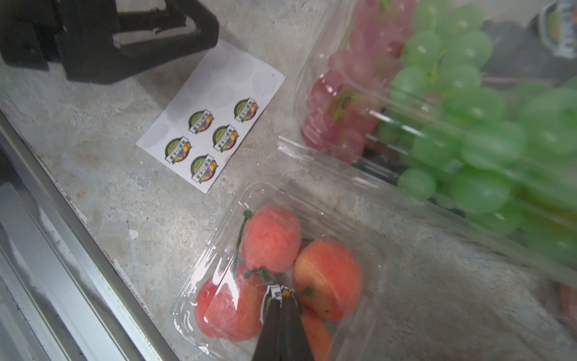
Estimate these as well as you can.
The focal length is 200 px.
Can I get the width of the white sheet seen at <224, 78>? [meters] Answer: 0.074 meters
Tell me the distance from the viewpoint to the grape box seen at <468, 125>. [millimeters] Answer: 86 millimeters
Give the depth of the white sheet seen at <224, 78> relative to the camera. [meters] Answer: 0.183 meters
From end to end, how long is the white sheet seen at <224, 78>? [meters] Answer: 0.121 meters
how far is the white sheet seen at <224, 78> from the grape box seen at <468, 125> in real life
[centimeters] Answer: 17.7 centimeters
